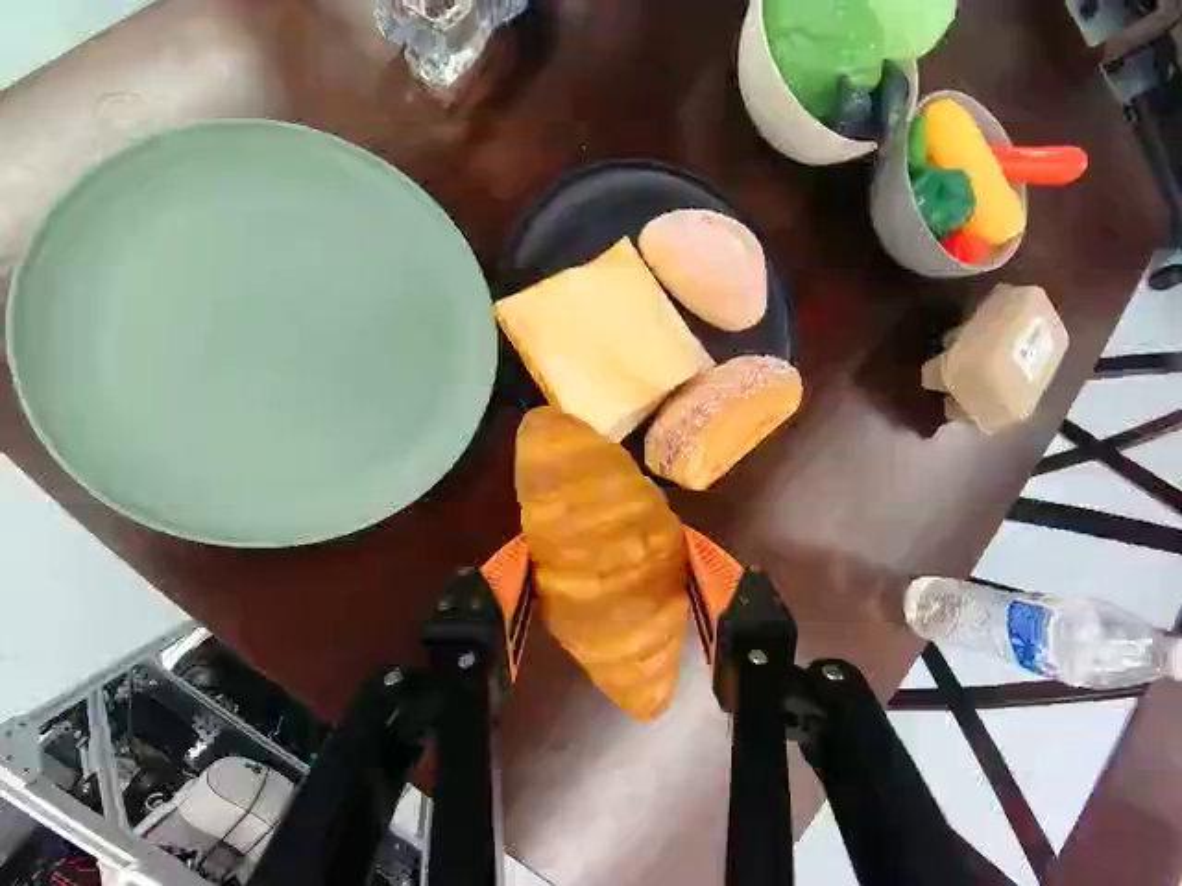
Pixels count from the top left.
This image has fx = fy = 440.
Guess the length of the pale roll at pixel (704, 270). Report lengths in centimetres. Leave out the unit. 10.5
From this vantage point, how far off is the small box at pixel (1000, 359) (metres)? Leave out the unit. 0.400
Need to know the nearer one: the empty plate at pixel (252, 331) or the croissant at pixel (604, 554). croissant
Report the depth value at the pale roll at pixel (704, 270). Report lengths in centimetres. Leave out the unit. 32.2
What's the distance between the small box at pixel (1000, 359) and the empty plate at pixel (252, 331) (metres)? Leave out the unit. 0.593
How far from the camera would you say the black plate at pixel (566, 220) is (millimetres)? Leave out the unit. 330
